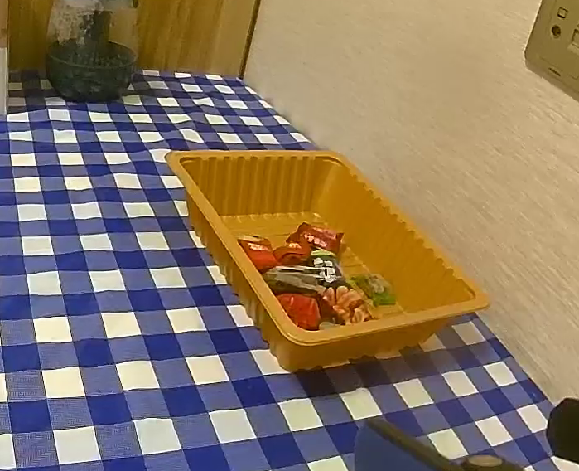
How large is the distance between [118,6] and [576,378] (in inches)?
27.06

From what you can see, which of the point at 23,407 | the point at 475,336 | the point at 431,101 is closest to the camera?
the point at 23,407

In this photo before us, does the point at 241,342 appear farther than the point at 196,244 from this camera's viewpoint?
No

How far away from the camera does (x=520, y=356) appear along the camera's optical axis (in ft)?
1.92

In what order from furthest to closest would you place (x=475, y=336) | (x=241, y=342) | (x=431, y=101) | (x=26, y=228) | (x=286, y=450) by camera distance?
(x=431, y=101) → (x=475, y=336) → (x=26, y=228) → (x=241, y=342) → (x=286, y=450)

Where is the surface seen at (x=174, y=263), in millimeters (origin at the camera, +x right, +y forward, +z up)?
(-106, 563, -25)

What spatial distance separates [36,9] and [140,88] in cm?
19.7

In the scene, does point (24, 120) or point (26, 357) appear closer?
point (26, 357)

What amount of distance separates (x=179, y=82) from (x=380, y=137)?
0.36 metres

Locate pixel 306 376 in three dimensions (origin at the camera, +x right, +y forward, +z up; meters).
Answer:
(0.015, 0.486, -0.111)

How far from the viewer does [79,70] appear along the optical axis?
773 mm

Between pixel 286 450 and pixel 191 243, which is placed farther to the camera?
pixel 191 243

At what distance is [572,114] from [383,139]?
0.901 ft

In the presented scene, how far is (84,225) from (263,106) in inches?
17.49

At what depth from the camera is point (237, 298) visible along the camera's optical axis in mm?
546

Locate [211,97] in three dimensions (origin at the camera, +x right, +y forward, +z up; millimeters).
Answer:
(-114, 925, 211)

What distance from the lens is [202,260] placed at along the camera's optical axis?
577 mm

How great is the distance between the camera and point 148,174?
68.7 centimetres

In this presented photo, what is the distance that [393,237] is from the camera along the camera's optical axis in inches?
24.44

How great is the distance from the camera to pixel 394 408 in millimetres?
482

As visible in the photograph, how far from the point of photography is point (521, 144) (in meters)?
0.58

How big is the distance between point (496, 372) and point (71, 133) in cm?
55.4

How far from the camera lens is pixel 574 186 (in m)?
0.53
